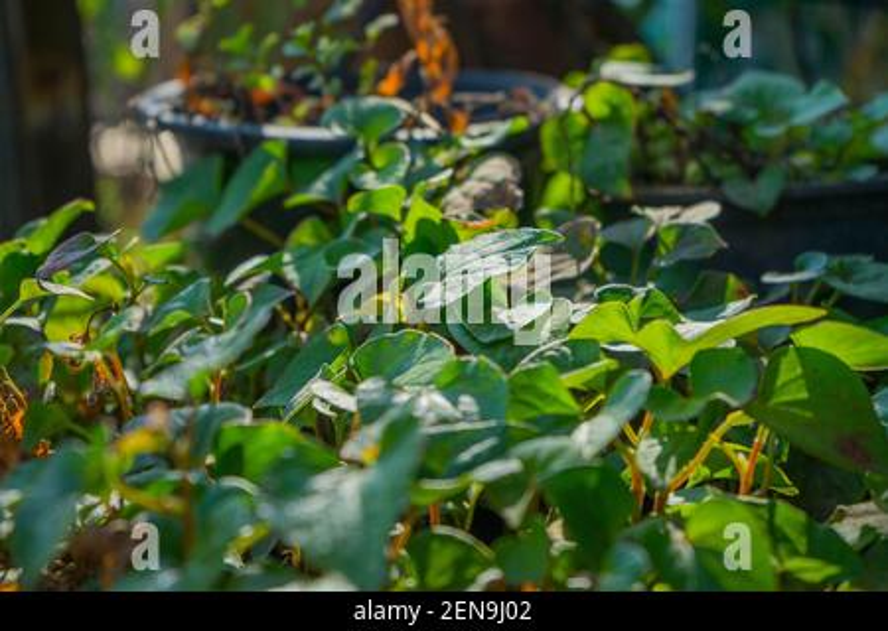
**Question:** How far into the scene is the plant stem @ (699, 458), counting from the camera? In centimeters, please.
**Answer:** About 60.9 cm.

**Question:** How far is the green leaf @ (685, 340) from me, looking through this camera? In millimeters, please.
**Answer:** About 605 mm.

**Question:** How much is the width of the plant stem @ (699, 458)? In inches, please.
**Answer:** About 0.1 in.

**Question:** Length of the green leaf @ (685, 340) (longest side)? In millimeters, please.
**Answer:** About 75 mm.

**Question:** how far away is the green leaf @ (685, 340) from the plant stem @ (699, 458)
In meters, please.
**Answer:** About 0.035 m.

